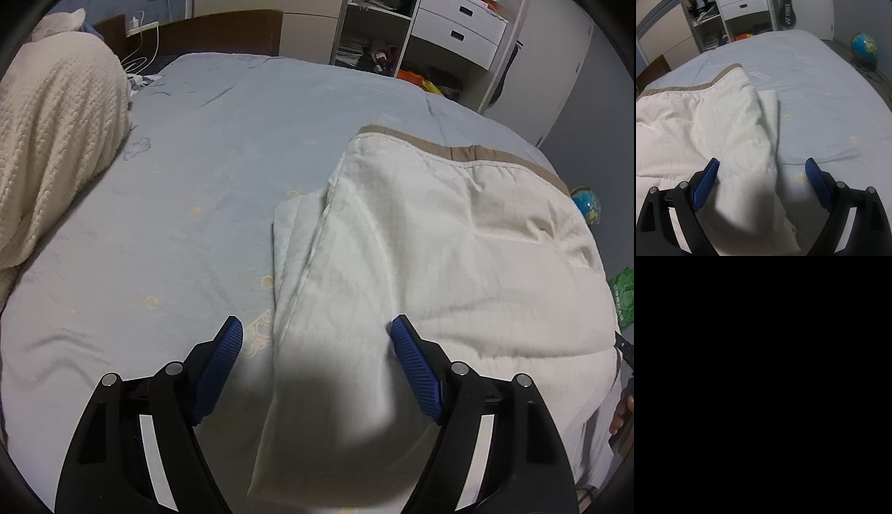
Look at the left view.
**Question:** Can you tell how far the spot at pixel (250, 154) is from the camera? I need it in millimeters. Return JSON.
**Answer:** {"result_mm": 321}

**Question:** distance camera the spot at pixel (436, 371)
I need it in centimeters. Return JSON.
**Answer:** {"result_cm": 7.0}

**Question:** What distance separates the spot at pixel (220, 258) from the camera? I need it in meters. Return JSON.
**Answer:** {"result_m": 0.223}

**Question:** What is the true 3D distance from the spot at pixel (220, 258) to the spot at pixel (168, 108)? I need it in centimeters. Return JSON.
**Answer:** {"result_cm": 45.3}

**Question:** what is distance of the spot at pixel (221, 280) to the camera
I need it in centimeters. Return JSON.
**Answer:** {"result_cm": 21.0}

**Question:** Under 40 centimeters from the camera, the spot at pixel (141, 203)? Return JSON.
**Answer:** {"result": true}

